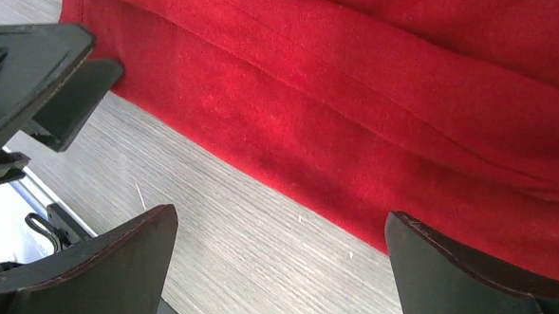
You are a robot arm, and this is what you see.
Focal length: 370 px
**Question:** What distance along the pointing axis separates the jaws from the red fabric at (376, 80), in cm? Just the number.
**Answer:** 4.3

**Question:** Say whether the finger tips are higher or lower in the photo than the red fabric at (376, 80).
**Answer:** lower

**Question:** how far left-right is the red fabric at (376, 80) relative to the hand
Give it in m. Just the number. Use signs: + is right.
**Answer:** 0.039

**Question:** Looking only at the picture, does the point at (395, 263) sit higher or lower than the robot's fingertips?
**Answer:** lower

